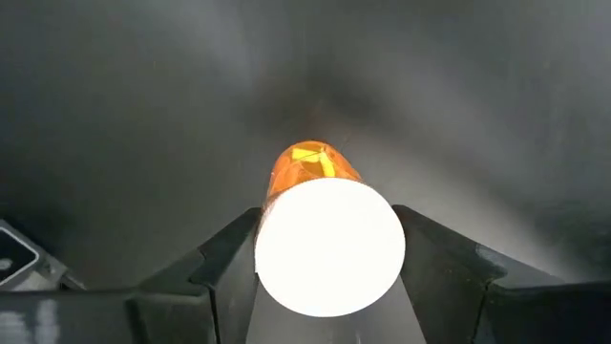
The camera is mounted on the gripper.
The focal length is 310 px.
Width-wise, the white cap at pixel (329, 248) comes in at 4.2 cm.
The white cap at pixel (329, 248) sits 8.8 cm from the camera.
